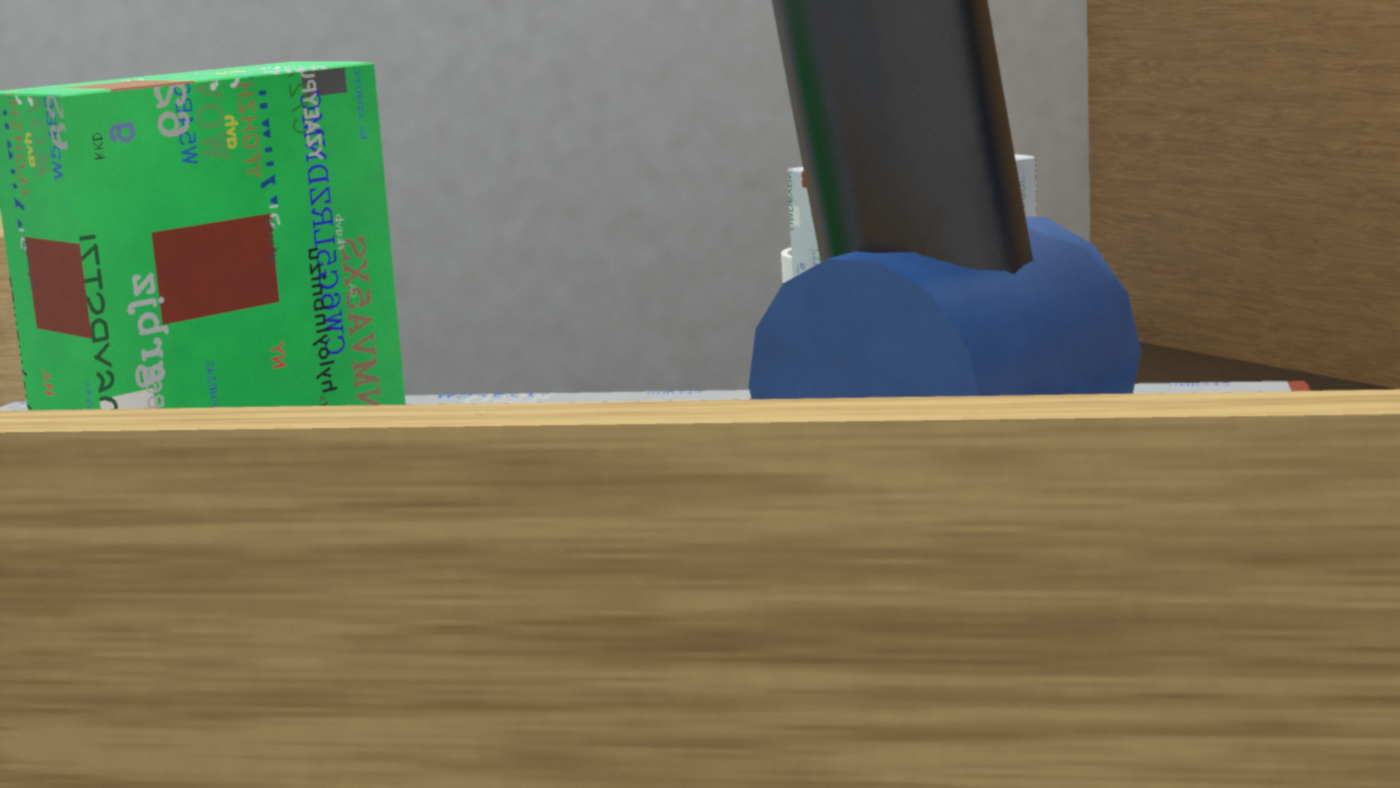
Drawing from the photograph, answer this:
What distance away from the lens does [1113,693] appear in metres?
0.398

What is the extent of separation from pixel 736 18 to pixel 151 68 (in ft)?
4.334

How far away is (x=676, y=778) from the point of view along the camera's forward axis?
0.419 m

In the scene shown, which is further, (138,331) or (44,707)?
(138,331)

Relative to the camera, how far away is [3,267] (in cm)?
222.6

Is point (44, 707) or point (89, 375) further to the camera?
point (89, 375)

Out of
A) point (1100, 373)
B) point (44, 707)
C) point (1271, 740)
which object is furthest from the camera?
point (1100, 373)

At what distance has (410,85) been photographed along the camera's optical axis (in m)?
4.020

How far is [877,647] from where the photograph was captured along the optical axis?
40.5 cm

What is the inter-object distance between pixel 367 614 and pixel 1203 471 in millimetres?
174

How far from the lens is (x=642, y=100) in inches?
170.20

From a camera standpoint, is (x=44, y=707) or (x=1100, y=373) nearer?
(x=44, y=707)

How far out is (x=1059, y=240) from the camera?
2.562 feet

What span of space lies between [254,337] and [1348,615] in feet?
1.811

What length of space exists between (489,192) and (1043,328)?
11.443 feet

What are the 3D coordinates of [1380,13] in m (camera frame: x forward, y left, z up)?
(4.270, -1.449, 0.810)

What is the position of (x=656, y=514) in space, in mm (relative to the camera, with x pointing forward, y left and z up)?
(407, 9, -24)

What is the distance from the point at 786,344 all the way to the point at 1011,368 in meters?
0.087

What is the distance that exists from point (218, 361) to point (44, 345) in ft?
0.227

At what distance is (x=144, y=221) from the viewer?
795 millimetres

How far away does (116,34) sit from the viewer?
3.682 metres

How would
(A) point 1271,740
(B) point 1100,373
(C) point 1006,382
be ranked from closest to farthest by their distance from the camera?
(A) point 1271,740 < (C) point 1006,382 < (B) point 1100,373

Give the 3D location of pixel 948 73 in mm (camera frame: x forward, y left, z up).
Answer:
(727, -90, 116)
